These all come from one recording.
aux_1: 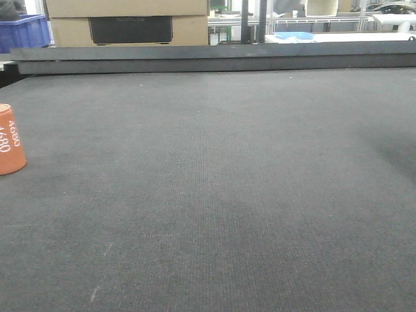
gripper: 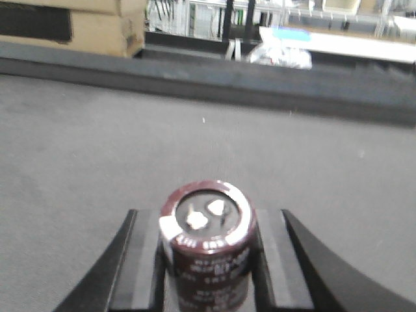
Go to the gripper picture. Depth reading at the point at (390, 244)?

0.420 metres.

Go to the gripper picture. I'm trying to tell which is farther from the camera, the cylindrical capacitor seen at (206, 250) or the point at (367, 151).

The point at (367, 151).

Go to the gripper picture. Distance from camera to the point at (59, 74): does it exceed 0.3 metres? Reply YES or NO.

YES.

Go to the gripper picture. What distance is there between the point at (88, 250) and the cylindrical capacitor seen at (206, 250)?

0.304 metres.

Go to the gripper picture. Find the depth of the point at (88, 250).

0.356 metres.

